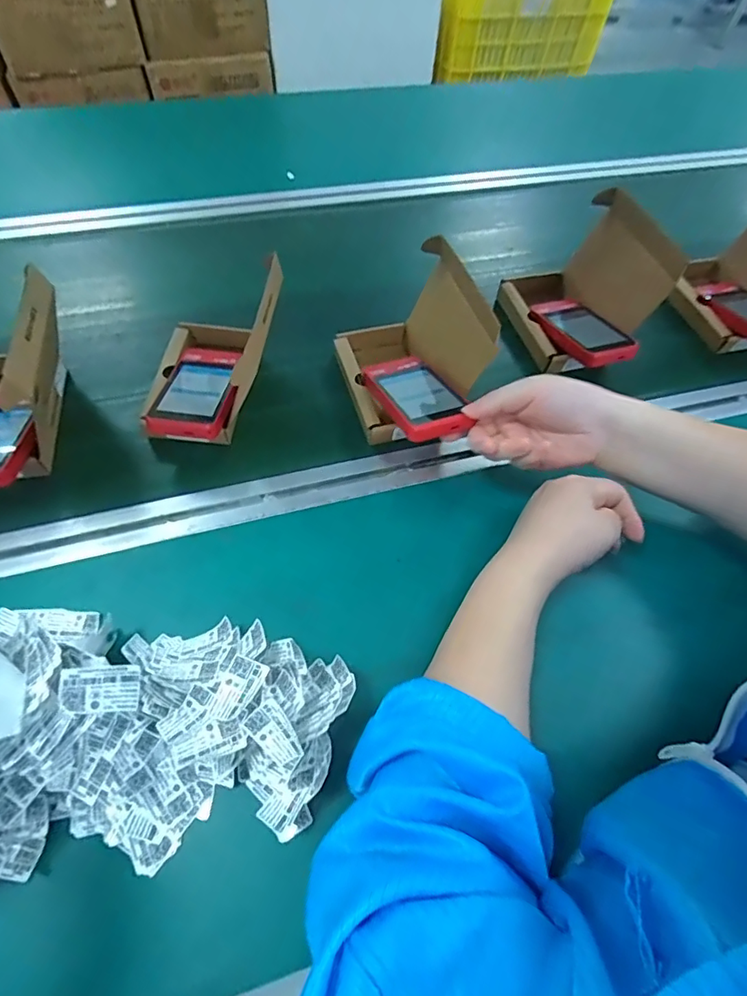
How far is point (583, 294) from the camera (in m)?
0.491
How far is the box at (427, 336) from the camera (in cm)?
48.9
